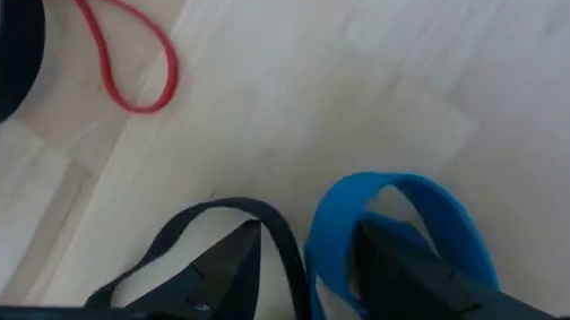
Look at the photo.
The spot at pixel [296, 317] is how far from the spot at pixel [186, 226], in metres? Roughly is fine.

Somewhere around 0.05 metres.

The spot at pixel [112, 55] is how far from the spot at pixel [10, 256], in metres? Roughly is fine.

Somewhere around 0.09 metres.

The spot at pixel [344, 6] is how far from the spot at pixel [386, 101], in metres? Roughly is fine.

Somewhere around 0.03 metres.

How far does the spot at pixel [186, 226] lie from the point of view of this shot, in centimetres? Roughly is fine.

Depth: 12 centimetres.

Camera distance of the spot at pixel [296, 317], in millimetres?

Looks like 109 millimetres.

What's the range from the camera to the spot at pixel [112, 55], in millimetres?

Estimated at 114 millimetres.

